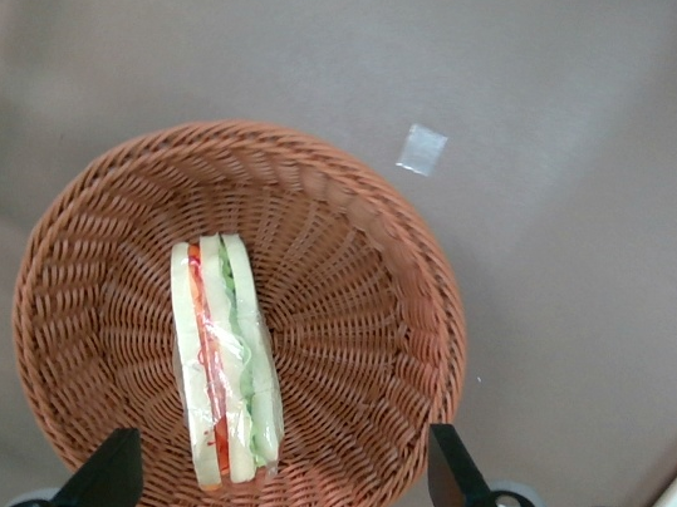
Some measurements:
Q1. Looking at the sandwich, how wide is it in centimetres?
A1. About 5.2 centimeters

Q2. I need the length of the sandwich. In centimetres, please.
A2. About 14.8 centimeters

